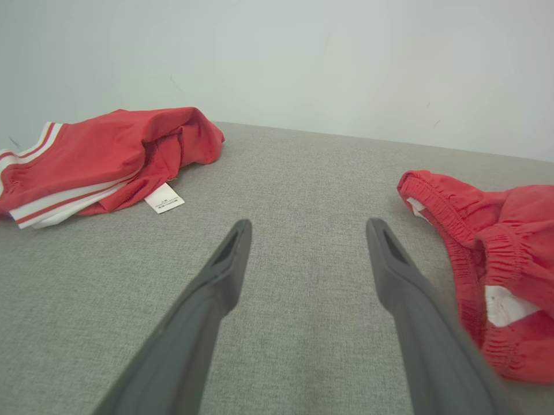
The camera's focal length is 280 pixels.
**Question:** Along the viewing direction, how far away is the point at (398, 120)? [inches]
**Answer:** Close to 24.0 in.

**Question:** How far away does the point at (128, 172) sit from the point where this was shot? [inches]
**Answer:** 10.7 in, roughly.

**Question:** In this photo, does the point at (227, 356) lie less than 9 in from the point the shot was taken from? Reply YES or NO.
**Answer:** YES

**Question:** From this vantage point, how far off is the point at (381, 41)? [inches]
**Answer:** Around 21.1 in.

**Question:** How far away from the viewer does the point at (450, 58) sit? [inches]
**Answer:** About 20.9 in from the camera.

